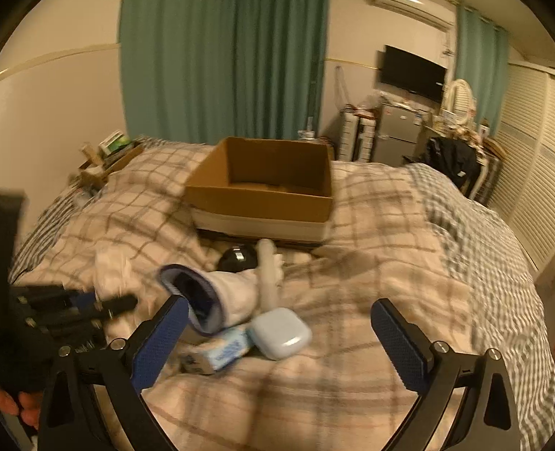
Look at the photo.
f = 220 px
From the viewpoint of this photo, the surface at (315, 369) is 14.7 cm away.
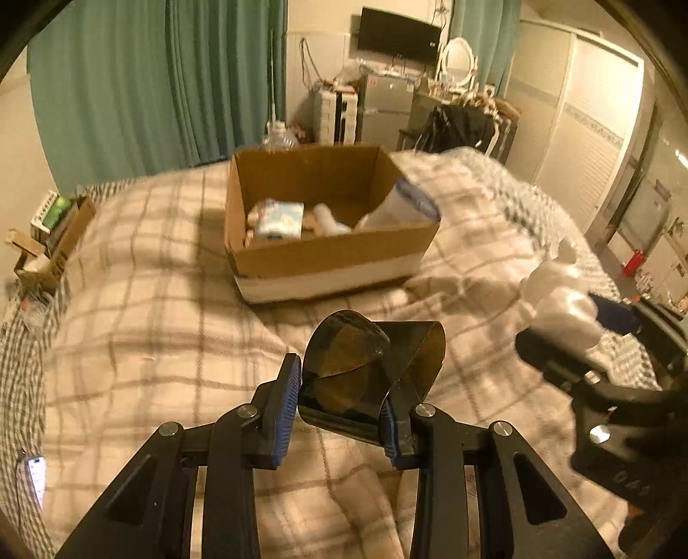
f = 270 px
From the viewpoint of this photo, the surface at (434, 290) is 29.6 cm away.
